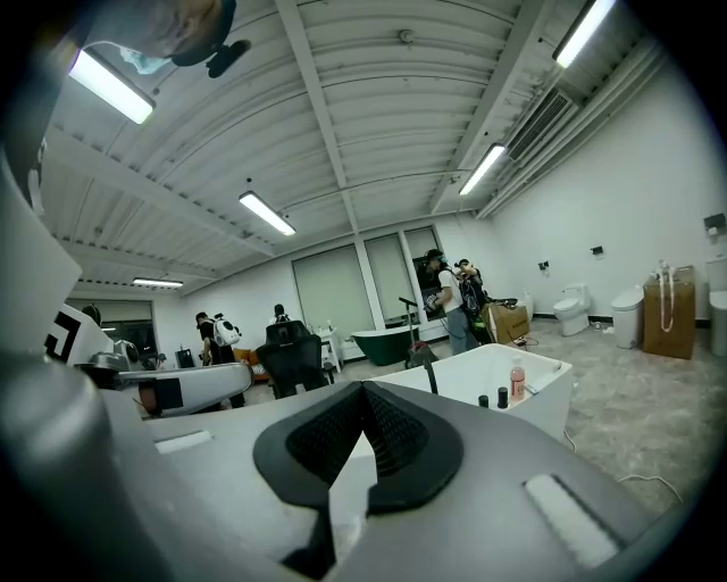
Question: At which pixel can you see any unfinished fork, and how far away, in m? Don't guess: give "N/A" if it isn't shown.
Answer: N/A

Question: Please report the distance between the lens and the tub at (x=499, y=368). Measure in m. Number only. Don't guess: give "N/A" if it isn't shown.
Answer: 0.96

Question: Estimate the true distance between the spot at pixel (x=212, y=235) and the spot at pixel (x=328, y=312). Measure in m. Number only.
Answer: 2.61

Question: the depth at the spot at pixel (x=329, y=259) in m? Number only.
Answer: 3.66

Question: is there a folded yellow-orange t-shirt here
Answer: no

